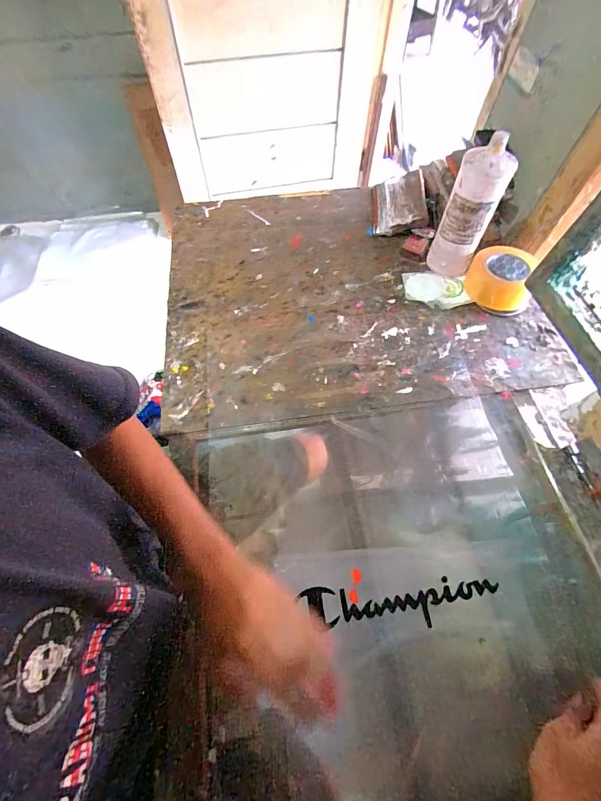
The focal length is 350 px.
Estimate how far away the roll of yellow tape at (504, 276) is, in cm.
67.2
